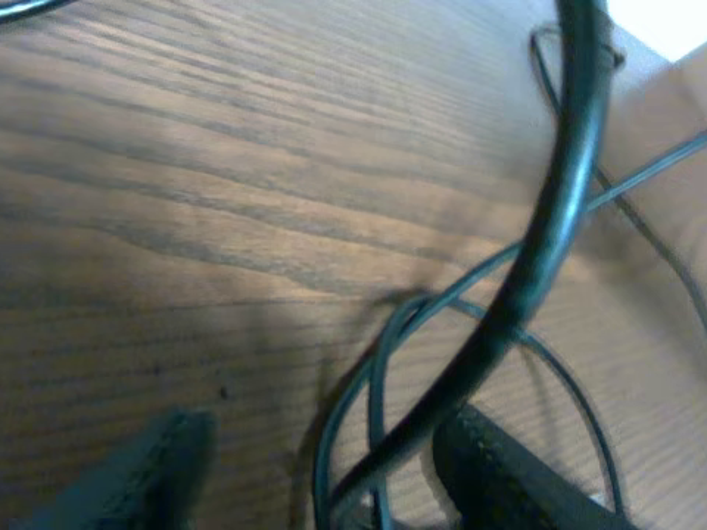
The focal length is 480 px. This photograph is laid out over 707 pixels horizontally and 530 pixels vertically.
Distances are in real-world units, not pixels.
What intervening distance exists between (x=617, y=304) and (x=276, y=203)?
0.23m

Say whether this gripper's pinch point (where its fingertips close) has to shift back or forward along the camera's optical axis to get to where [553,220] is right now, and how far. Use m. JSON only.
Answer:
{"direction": "back", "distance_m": 0.041}

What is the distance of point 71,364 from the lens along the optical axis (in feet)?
0.34

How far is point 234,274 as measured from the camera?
0.451ft

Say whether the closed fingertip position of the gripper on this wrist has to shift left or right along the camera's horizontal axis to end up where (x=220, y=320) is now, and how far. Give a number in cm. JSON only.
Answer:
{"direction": "left", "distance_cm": 2.9}

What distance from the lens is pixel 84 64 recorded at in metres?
0.13

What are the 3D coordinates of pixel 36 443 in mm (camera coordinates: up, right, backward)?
(-37, -65, -92)

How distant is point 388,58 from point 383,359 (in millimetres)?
163

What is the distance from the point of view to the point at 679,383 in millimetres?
297

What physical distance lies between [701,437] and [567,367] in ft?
0.41

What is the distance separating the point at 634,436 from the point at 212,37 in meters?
0.26

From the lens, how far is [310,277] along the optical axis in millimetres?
154

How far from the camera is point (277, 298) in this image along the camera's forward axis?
0.14 metres

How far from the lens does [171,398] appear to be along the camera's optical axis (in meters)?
0.11

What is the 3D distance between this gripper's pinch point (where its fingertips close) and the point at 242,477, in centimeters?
3.4

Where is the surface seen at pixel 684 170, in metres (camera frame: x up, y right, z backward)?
(0.100, 0.345, -0.523)

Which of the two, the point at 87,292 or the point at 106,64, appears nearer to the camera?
the point at 87,292

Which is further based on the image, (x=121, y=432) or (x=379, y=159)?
(x=379, y=159)

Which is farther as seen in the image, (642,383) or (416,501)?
(642,383)

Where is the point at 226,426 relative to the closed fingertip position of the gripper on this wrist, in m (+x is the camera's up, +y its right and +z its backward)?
(-0.007, -0.024, -0.024)

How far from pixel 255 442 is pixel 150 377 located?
32 millimetres

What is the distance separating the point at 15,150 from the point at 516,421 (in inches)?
7.40

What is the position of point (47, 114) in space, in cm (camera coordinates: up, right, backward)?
(4.0, -8.2, -12.1)

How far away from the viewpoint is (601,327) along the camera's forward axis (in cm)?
26.5

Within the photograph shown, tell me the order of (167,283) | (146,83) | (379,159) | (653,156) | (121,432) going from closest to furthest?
(121,432) < (167,283) < (146,83) < (379,159) < (653,156)

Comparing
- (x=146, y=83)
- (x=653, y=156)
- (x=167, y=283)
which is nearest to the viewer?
(x=167, y=283)

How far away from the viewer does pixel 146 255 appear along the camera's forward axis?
0.12m
